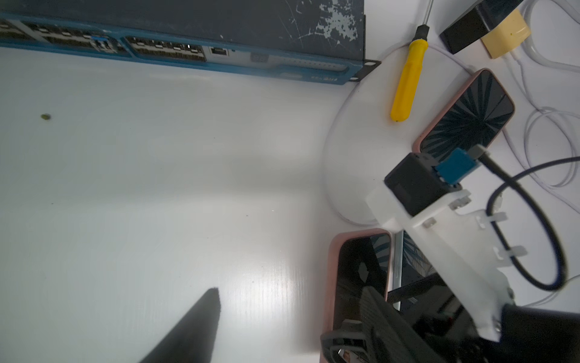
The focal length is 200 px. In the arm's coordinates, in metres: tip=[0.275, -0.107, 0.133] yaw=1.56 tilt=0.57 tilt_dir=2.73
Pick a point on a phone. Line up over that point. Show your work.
Phone: at (480, 110)
Spot straight below the gripper: (261, 238)
Error right in the image ≈ 0.274 m
Error up in the image ≈ 0.141 m
Image right, in the arm's axes = (cos(yaw), sin(yaw)) = (cos(1.56), sin(1.56)) = (0.011, 1.000)
Image up, in the arm's axes = (-sin(yaw), cos(yaw)) = (-1.000, 0.011)
Move = error right · image right + error up · image up = 0.274 · (0.011, 1.000) + 0.141 · (-1.000, 0.011) = (-0.138, 0.276) m
Goal = tip + move = (0.275, -0.107) + (-0.138, 0.276) = (0.137, 0.169) m
Length of the move = √((-0.138)² + 0.276²) = 0.309 m
Lined up already (within 0.02 m)? 0.309 ≥ 0.02, so no
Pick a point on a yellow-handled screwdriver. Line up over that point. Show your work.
Yellow-handled screwdriver: at (414, 66)
Spot straight below the gripper: (261, 238)
Error right in the image ≈ 0.173 m
Error up in the image ≈ 0.181 m
Image right, in the arm's axes = (cos(yaw), sin(yaw)) = (cos(1.56), sin(1.56)) = (0.011, 1.000)
Image up, in the arm's axes = (-sin(yaw), cos(yaw)) = (-1.000, 0.011)
Move = error right · image right + error up · image up = 0.173 · (0.011, 1.000) + 0.181 · (-1.000, 0.011) = (-0.179, 0.175) m
Goal = tip + move = (0.275, -0.107) + (-0.179, 0.175) = (0.096, 0.068) m
Length of the move = √((-0.179)² + 0.175²) = 0.250 m
Lined up already (within 0.02 m)? 0.250 ≥ 0.02, so no
